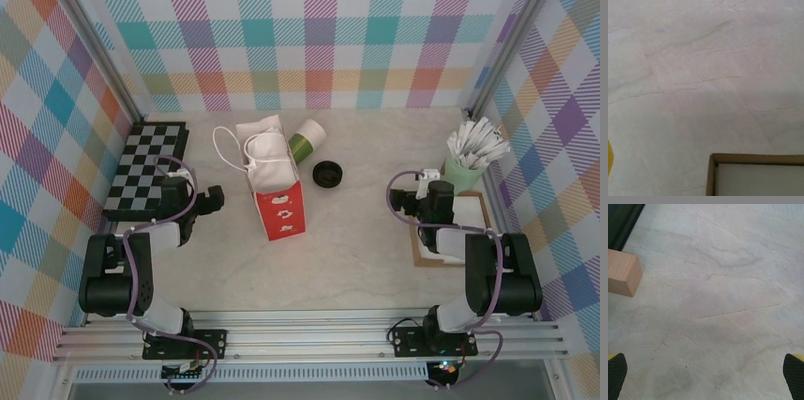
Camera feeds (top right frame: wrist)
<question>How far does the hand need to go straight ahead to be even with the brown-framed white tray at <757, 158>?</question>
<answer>0.037 meters.</answer>
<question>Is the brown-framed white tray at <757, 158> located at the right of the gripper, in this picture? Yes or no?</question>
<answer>Yes.</answer>
